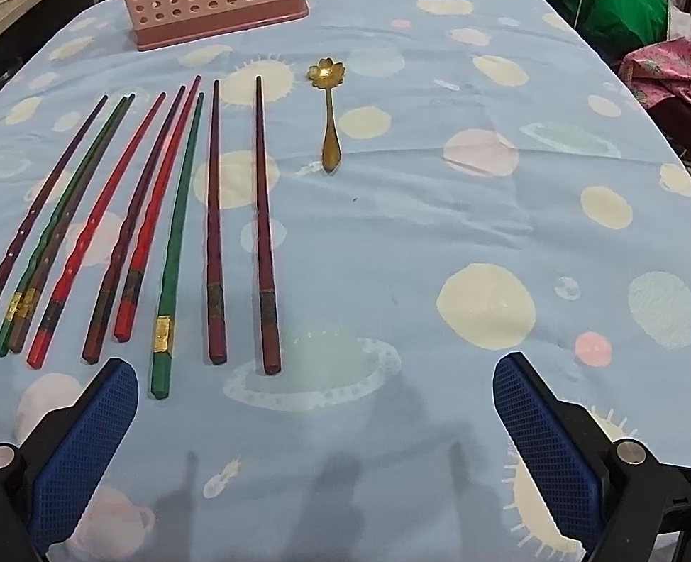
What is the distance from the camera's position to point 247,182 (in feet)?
0.84

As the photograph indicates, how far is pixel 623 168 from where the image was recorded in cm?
25.0

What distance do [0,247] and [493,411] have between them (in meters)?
0.32

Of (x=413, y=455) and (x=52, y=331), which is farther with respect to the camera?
(x=52, y=331)

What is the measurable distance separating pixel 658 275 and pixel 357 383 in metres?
0.18

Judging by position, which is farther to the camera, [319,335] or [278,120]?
[278,120]

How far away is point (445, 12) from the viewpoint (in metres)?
0.38

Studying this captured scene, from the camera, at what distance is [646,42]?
779mm

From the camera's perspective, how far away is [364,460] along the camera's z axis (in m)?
0.17

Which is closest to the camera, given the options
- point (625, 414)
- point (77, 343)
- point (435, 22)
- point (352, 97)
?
point (625, 414)

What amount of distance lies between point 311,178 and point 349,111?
0.227 feet

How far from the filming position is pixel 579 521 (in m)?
0.07

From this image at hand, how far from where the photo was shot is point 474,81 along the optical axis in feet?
0.99

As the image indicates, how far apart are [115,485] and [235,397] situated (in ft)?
0.23

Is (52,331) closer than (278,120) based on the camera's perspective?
Yes

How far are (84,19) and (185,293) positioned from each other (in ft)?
1.83

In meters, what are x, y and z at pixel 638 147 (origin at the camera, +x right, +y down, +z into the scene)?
(0.220, -0.092, 0.263)

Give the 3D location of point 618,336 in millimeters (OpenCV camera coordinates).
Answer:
(135, 30, 187)

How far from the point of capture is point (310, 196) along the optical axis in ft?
0.81

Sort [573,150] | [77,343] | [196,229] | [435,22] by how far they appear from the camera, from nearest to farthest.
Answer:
[77,343] < [196,229] < [573,150] < [435,22]

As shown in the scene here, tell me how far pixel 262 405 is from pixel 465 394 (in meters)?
0.09

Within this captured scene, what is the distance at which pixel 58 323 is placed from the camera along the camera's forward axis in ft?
0.67

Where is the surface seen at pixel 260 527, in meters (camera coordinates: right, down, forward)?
(-0.032, 0.098, 0.151)
